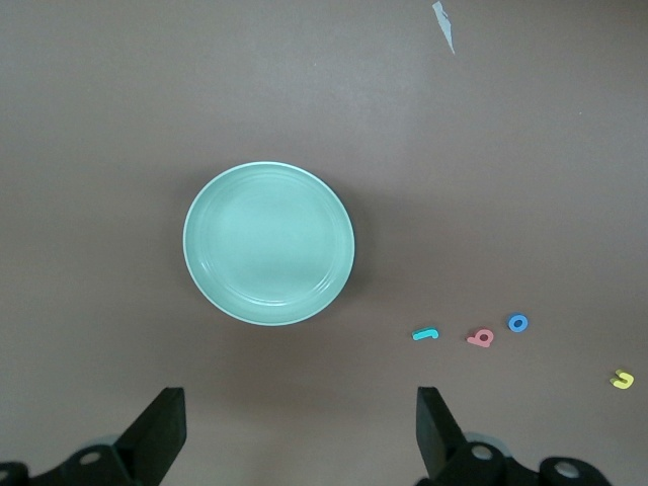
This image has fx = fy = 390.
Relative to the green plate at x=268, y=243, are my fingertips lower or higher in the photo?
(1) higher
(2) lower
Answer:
(2) lower
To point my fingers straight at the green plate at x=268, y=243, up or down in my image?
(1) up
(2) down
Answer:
(1) up
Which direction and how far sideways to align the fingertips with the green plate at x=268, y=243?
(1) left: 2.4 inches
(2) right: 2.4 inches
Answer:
(1) left: 2.4 inches
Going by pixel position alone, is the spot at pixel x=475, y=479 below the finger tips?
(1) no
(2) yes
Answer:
(2) yes
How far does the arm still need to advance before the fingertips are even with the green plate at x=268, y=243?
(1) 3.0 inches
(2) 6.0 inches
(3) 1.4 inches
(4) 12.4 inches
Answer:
(4) 12.4 inches
